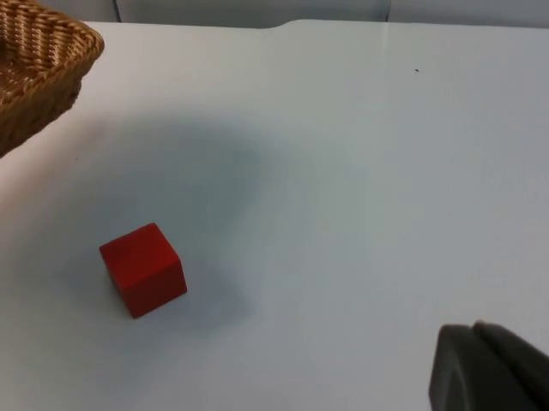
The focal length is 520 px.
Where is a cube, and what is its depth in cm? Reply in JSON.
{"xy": [142, 269], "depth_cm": 41.1}
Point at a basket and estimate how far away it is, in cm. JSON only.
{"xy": [34, 60], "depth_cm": 48.0}
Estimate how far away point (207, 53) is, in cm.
70.8
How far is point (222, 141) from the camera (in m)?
0.589
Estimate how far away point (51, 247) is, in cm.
49.2
